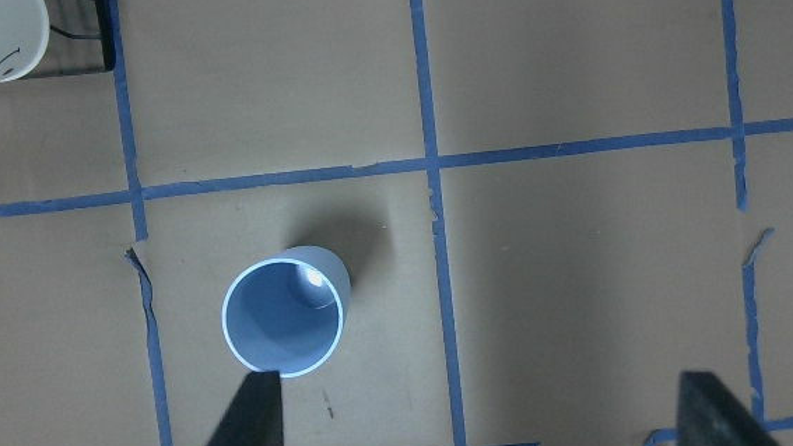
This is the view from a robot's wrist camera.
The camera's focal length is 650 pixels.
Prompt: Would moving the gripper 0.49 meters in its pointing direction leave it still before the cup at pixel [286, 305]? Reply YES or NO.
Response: NO

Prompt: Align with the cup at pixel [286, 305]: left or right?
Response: It's left for the cup at pixel [286, 305].

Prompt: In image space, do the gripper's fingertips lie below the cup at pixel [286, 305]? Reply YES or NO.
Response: YES.

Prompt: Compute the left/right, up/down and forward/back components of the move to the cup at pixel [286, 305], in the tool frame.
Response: The gripper should go 0.122 meters to the left, 0.098 meters down and 0.342 meters forward.

